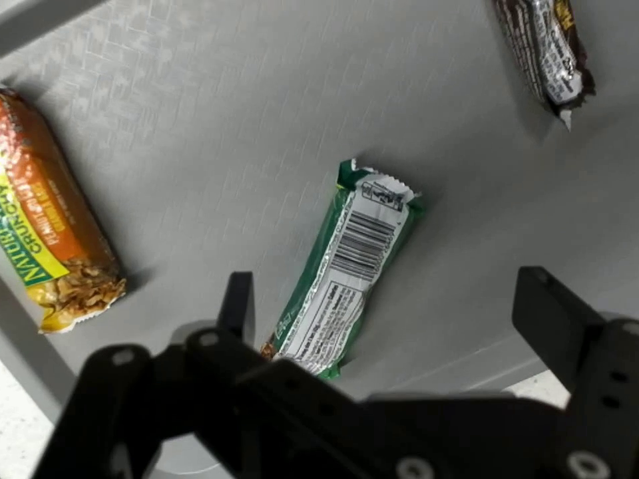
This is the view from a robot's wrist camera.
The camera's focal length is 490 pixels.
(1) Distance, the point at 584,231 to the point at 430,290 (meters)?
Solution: ~0.093 m
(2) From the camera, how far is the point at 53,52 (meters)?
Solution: Its depth is about 0.227 m.
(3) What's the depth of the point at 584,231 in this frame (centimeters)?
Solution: Approximately 28.9 cm.
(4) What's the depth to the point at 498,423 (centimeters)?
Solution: That's 9.0 cm.
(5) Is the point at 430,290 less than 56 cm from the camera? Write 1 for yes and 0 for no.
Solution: 1
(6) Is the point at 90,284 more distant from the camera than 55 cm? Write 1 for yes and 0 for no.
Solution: 0
